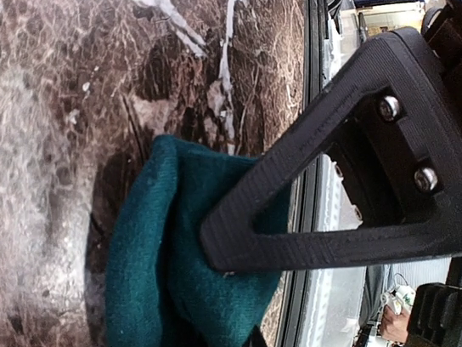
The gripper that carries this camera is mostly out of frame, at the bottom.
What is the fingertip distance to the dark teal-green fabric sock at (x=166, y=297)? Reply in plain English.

Straight-line range from the fingertips to the dark teal-green fabric sock at (x=166, y=297): 1.1 in.

